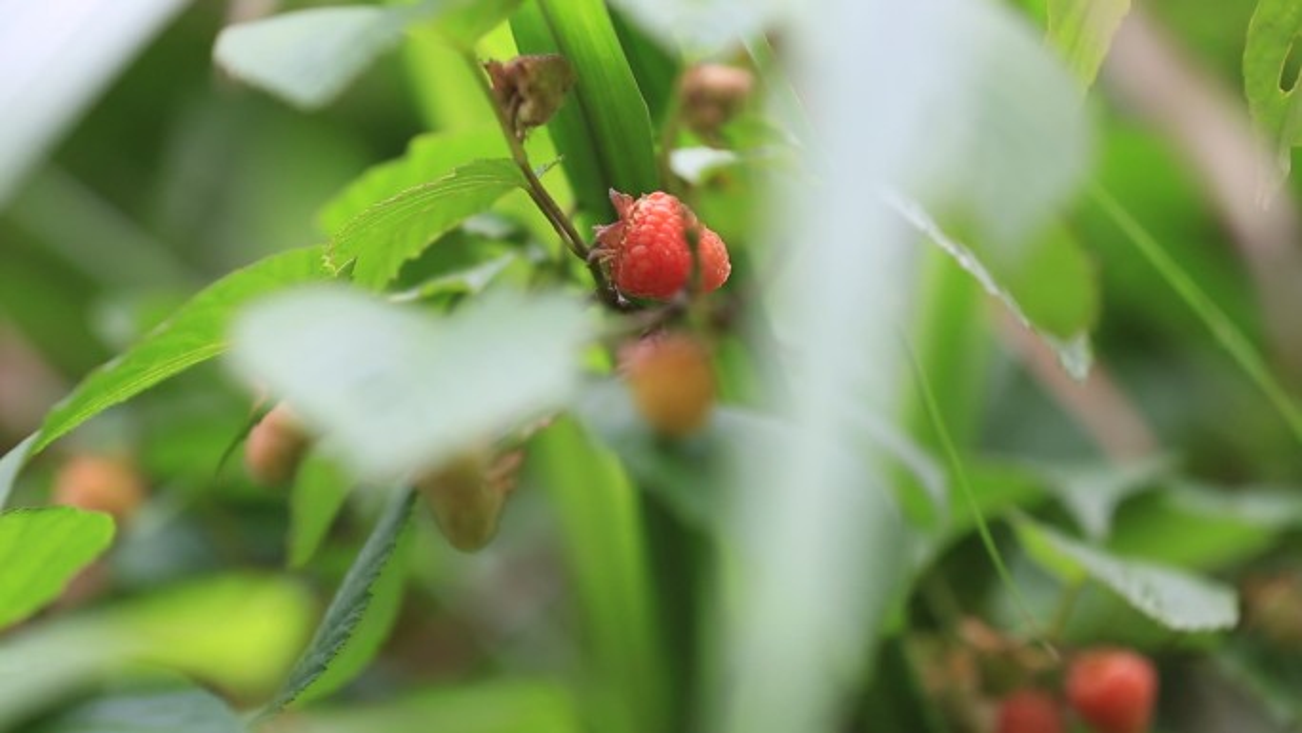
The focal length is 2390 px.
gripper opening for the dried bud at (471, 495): 0.4 inches.
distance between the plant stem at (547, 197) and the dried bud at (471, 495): 1.7 inches.
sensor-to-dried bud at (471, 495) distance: 11.4 inches.
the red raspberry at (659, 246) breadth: 0.4 inches.
